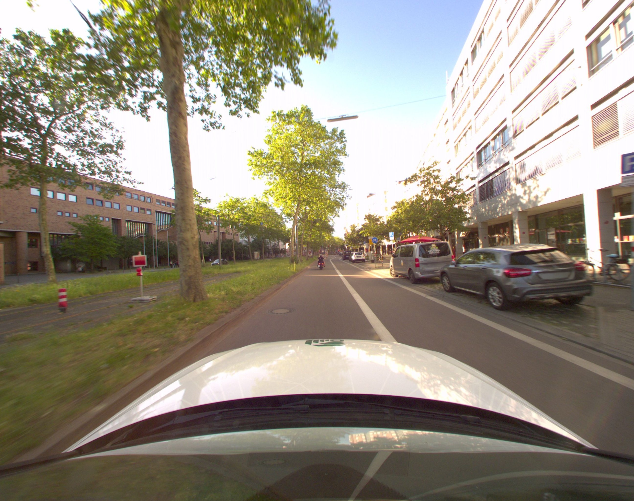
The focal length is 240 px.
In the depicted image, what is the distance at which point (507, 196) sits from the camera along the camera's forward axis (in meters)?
18.0

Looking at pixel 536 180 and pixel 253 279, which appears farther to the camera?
pixel 536 180

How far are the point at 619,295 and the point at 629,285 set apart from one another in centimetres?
141

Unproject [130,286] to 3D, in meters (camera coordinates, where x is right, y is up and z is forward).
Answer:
(-11.96, -2.27, 14.81)

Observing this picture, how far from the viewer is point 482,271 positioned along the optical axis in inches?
245

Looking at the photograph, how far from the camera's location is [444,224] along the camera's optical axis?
1939 centimetres

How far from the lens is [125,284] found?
580 inches

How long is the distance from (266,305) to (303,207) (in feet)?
113

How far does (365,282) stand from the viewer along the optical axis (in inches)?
490

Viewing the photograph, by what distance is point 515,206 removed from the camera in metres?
17.0

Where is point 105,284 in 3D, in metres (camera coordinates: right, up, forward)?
(-12.68, -2.05, 13.93)

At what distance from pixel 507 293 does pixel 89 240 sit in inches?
2017

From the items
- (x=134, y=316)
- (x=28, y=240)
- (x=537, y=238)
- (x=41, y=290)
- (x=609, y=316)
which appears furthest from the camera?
(x=28, y=240)

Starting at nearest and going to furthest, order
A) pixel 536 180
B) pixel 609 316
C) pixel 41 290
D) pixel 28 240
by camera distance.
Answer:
1. pixel 609 316
2. pixel 41 290
3. pixel 536 180
4. pixel 28 240

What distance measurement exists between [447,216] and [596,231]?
9080 millimetres

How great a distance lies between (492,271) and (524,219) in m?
15.0

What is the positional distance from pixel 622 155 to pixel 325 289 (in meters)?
8.80

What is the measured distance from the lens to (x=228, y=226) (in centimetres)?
4456

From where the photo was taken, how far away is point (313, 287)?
36.2 feet

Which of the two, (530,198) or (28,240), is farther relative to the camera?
(28,240)

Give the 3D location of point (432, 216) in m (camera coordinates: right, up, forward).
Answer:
(9.40, 2.70, 20.13)

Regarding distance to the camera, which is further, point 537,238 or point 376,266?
point 376,266

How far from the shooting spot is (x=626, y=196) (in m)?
12.1
